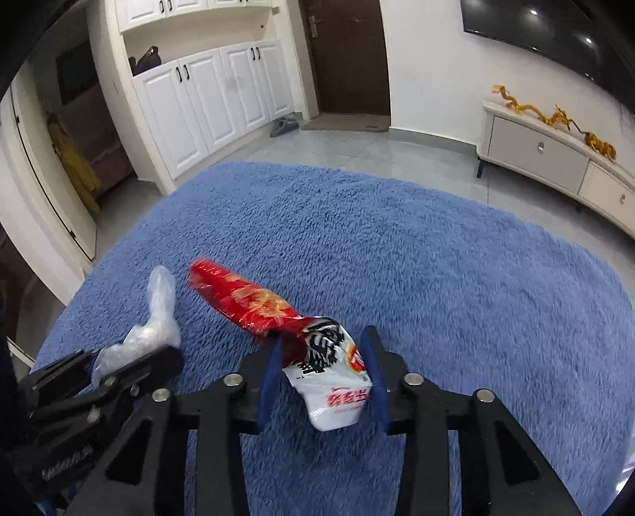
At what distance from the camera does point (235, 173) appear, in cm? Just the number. 29.5
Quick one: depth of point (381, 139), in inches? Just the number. 58.8
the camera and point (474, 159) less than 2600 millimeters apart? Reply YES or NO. YES
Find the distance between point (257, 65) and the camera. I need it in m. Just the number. 1.489
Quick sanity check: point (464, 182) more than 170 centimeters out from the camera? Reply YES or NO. NO
